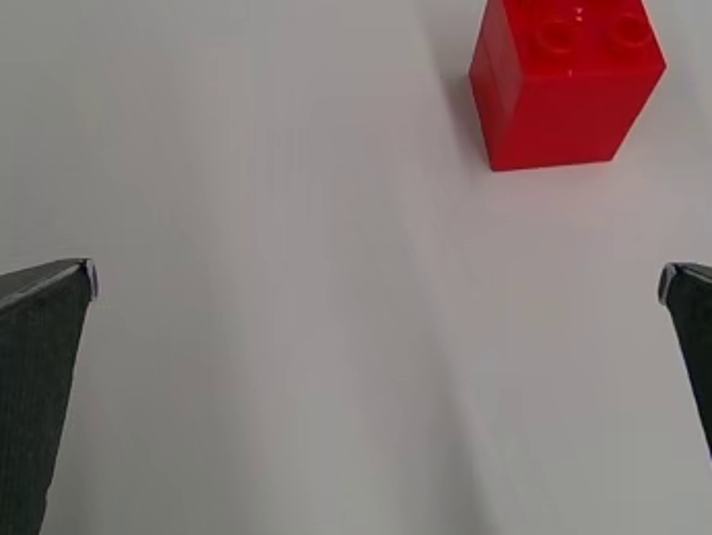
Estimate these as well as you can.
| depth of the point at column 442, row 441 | 16.9 centimeters |
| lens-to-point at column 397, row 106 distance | 20.8 centimeters |
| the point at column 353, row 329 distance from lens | 17.9 centimeters |
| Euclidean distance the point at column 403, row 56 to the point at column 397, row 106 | 1.6 centimeters |
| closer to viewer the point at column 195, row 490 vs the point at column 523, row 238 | the point at column 195, row 490 |
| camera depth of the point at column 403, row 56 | 21.5 centimeters |
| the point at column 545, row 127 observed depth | 18.3 centimeters |
